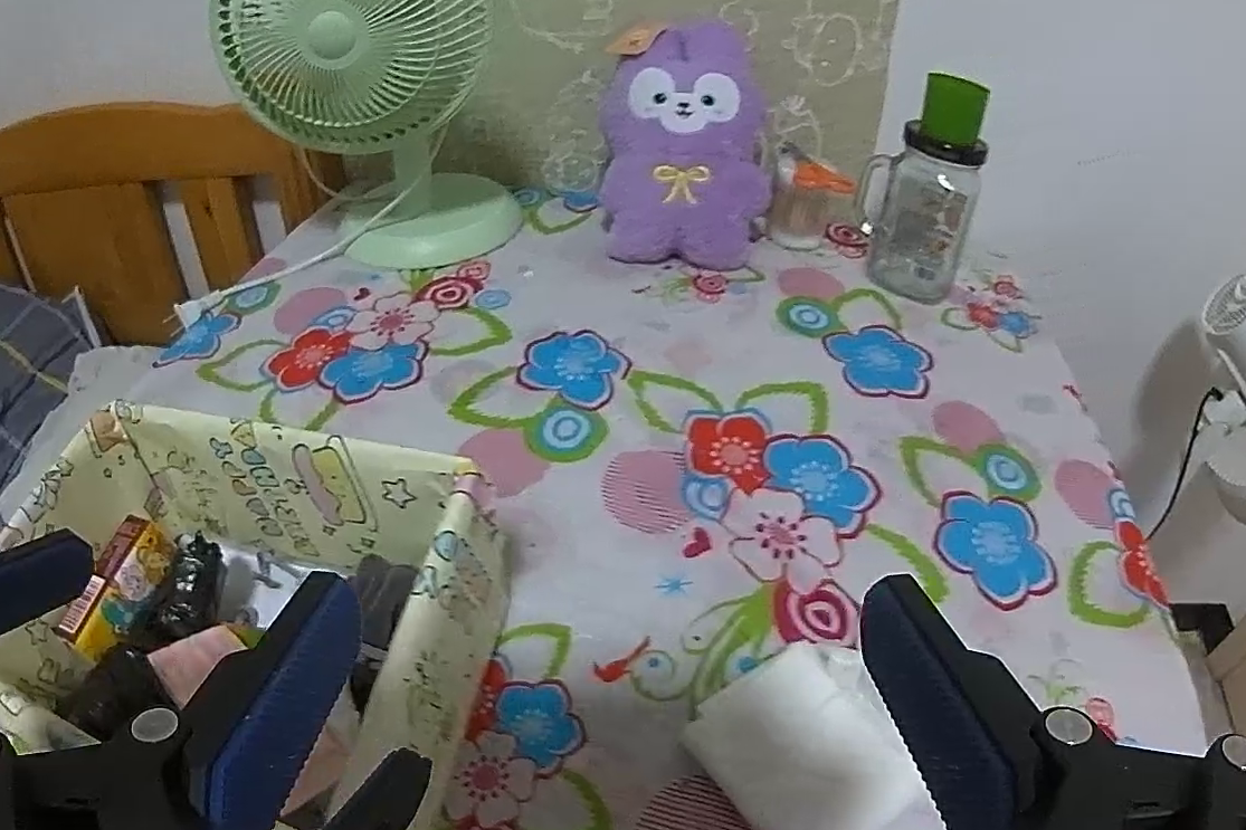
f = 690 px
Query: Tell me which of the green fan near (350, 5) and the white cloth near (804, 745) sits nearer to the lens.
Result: the white cloth
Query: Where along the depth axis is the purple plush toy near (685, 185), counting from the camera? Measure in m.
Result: about 0.533 m
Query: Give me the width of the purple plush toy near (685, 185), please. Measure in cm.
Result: about 12.4 cm
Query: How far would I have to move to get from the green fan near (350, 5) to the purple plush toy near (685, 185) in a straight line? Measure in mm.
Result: about 293 mm
